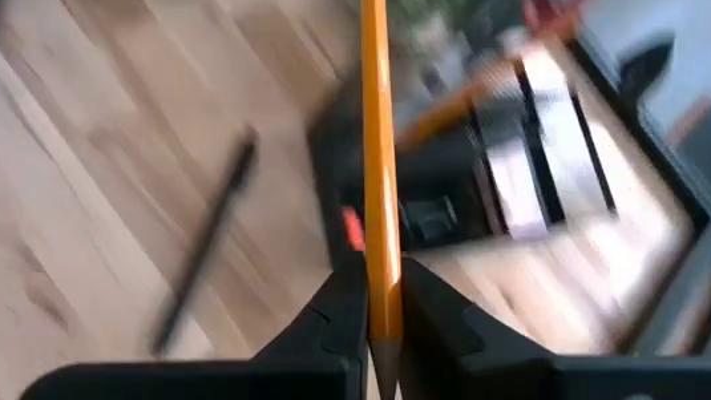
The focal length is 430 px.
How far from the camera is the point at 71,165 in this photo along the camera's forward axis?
0.767 feet

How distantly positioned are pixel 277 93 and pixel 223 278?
5.02 inches

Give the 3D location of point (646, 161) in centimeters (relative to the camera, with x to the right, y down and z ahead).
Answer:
(28.6, -3.8, 43.1)

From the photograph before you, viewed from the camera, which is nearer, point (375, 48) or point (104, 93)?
point (375, 48)

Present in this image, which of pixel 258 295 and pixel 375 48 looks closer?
pixel 375 48

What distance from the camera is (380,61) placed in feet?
0.338

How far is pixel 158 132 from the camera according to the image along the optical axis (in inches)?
10.10

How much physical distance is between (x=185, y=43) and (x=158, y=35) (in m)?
0.017

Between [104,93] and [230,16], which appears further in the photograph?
[230,16]

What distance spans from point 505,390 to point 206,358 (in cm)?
22.4

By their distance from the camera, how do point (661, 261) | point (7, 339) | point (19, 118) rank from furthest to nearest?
point (661, 261) > point (19, 118) > point (7, 339)

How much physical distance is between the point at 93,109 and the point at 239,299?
0.460 ft

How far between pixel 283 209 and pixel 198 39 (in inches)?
5.05

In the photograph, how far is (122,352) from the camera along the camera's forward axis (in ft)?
0.716

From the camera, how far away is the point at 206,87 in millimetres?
275

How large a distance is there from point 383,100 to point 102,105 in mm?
218

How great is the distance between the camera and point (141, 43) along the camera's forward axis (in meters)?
0.266

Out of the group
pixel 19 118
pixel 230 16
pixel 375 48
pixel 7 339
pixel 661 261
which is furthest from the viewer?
pixel 661 261

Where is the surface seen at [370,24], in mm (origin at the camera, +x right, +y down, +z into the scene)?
(4, -44, 107)

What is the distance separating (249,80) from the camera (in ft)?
0.943

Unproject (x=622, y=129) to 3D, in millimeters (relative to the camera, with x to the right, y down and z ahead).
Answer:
(261, -69, 428)

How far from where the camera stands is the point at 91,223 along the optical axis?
0.753ft

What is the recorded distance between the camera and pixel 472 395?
0.175ft
